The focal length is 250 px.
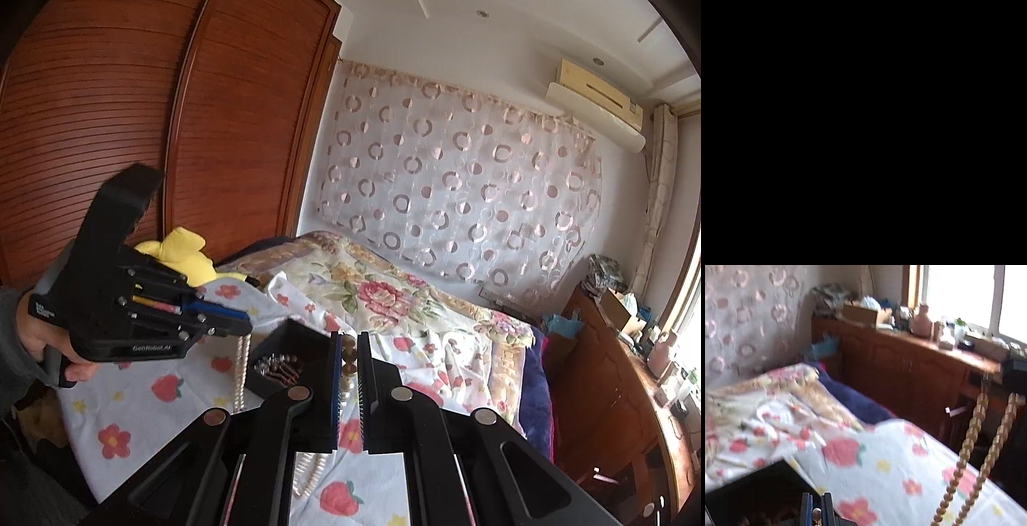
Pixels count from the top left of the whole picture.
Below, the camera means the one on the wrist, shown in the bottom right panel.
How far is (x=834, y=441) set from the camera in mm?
457

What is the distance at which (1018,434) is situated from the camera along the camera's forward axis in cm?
73.9

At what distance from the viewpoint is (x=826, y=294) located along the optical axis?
210.0 cm

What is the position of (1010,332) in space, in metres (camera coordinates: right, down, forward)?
(1.050, -0.491, 1.515)

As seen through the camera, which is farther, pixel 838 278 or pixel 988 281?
pixel 838 278

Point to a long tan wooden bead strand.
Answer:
(958, 473)

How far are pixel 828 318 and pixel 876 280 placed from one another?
578 millimetres

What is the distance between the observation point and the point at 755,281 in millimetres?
1724

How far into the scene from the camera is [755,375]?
6.684 feet

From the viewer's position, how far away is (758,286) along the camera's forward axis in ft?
5.78

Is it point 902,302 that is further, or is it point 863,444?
point 902,302

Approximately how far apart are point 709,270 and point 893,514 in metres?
2.00

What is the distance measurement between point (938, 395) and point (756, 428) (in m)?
1.07

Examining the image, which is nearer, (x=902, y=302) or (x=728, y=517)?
(x=728, y=517)

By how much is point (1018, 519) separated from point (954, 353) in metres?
1.22

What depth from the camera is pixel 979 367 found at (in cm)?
125.9

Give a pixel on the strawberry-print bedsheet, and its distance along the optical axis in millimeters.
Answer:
[916, 471], 414 millimeters

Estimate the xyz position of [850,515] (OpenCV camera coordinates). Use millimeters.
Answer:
(-18, 165, 311)

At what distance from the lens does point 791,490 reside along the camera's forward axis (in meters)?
0.31
